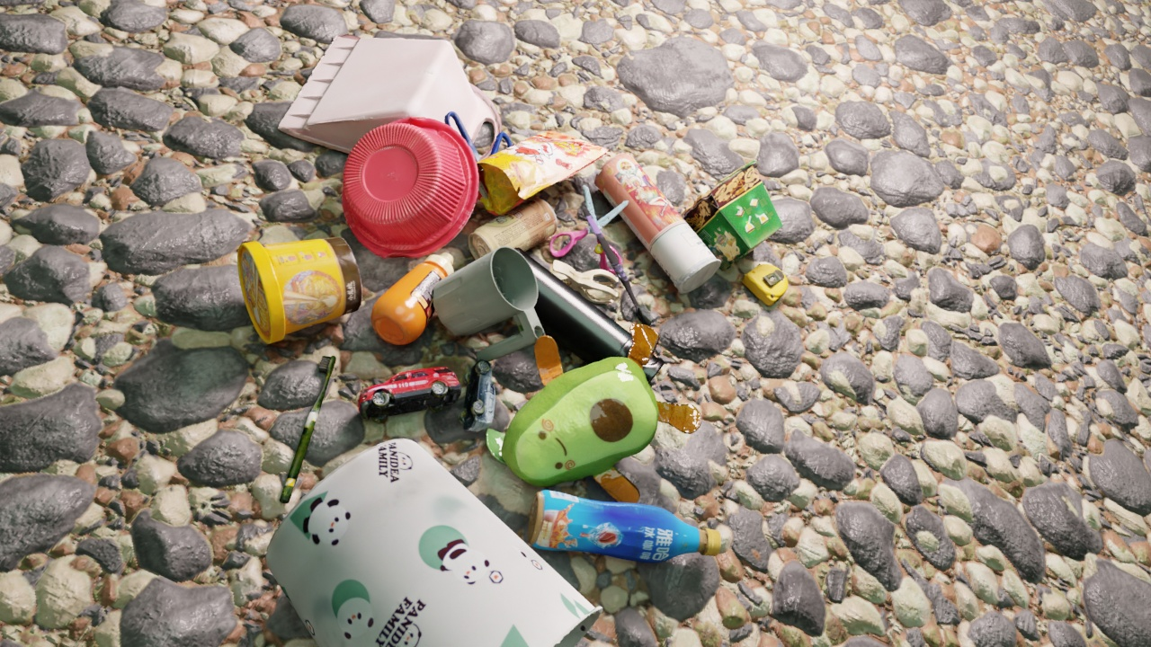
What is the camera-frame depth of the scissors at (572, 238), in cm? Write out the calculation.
Edge pixels: (585, 184), (568, 253)
True size across the line of sight ≈ 9.8 cm
Size in the image = √((585 − 568)² + (253 − 184)²) = 71 px
Focal length ≈ 830 px
Distance = focal length × true size / size in the image = 830 × 9.8 / 71 = 114.6 cm
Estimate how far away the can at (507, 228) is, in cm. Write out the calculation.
Edge pixels: (471, 253), (555, 213)
True size across the line of sight ≈ 12.6 cm
Size in the image = √((555 − 471)² + (253 − 213)²) = 93 px
Distance = focal length × true size / size in the image = 830 × 12.6 / 93 = 112.5 cm
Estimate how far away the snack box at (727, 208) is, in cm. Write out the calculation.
Edge pixels: (692, 228), (761, 175)
True size across the line of sight ≈ 12.6 cm
Size in the image = √((761 − 692)² + (228 − 175)²) = 87 px
Distance = focal length × true size / size in the image = 830 × 12.6 / 87 = 120.2 cm
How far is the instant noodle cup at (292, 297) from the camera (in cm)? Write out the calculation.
Edge pixels: (241, 290), (362, 290)
True size across the line of sight ≈ 14.2 cm
Size in the image = 362 − 241 = 121 px
Distance = focal length × true size / size in the image = 830 × 14.2 / 121 = 97.4 cm
